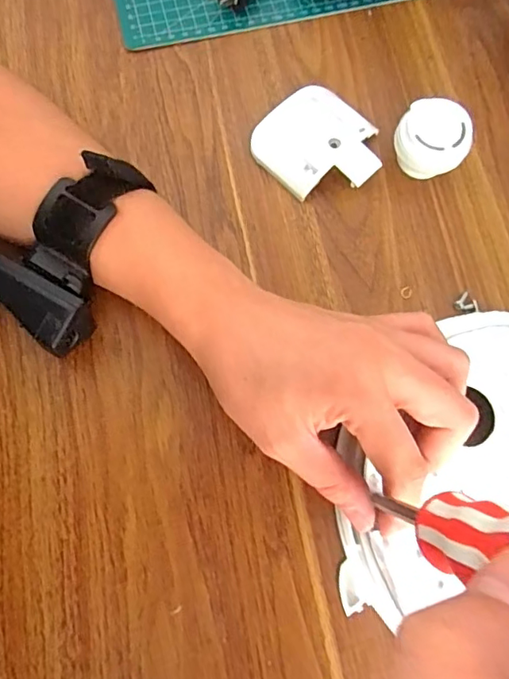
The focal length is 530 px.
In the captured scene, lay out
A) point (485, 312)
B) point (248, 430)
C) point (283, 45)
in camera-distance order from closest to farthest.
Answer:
1. point (248, 430)
2. point (485, 312)
3. point (283, 45)

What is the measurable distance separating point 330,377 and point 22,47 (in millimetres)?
325

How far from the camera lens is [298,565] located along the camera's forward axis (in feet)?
0.966

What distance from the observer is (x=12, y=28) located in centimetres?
35.8

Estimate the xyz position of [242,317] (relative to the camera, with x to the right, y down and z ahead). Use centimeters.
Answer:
(-0.6, -1.2, 26.4)

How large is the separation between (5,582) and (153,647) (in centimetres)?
8.3

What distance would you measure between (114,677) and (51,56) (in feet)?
1.255

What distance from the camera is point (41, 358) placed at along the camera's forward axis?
0.310m

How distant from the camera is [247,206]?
33.6 cm

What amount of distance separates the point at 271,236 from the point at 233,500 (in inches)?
6.27

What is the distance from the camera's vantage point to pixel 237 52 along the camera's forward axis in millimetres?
363

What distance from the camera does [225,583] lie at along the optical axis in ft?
0.949

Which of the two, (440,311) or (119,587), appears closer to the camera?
(119,587)

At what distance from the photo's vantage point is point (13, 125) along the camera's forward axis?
26.8 cm

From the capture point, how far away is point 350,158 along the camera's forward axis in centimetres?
32.9

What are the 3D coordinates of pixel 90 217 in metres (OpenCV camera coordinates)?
(-0.086, -0.063, 0.266)

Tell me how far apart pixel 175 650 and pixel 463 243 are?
28.5 centimetres

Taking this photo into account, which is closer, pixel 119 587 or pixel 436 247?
pixel 119 587

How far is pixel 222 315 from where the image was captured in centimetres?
26.4

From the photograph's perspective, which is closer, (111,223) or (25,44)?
(111,223)

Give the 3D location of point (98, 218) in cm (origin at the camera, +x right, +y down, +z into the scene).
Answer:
(-8.2, -6.3, 26.7)

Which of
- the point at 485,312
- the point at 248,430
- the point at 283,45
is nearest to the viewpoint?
the point at 248,430

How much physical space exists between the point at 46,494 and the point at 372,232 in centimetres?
24.8
